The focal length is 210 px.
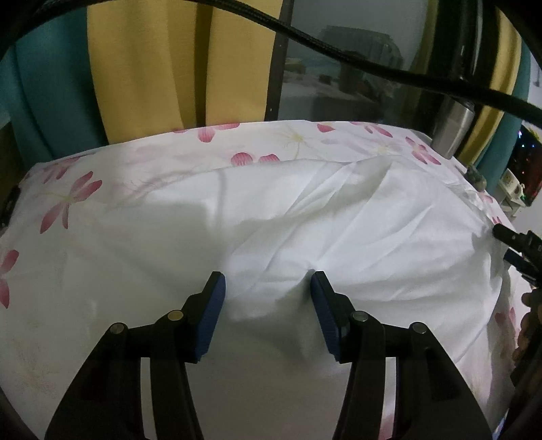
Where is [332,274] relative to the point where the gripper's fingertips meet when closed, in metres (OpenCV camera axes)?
(0.048, 0.005, 0.021)

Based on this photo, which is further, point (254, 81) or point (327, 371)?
point (254, 81)

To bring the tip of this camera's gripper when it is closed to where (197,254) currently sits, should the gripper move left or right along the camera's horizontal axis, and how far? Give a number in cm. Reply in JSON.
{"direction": "left", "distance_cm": 5.3}

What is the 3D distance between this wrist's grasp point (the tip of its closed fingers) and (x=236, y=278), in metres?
0.024

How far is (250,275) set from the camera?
0.140m

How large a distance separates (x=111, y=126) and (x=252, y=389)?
372 mm

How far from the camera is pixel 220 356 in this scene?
112 mm

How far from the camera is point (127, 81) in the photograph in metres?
0.185

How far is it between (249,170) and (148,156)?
158mm

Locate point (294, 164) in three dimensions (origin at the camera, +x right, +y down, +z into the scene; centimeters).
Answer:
(2.7, -6.2, 21.5)

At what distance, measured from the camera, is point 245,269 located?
142 mm

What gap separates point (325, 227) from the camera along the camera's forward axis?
0.161 m

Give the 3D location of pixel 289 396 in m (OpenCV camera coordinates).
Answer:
(0.013, 0.113, 0.100)

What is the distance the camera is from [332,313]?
0.272 ft

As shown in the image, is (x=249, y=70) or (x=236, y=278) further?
(x=249, y=70)

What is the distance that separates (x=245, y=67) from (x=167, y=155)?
0.167 m

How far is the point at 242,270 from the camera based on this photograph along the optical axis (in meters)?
0.141

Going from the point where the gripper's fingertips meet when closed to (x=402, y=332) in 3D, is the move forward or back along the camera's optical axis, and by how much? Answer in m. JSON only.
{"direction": "back", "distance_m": 0.063}

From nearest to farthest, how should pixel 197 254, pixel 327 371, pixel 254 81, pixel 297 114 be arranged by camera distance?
pixel 327 371, pixel 197 254, pixel 254 81, pixel 297 114

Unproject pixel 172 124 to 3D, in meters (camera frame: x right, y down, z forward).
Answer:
(-0.151, -0.153, 0.275)

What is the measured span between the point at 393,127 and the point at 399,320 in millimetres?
454

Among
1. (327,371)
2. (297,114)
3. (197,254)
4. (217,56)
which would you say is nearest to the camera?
(327,371)

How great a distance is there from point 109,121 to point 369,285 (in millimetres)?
395

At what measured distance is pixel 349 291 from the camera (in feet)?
0.483

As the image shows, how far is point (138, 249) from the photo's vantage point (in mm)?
140

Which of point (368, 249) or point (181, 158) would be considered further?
point (181, 158)

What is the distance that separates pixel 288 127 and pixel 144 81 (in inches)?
9.49
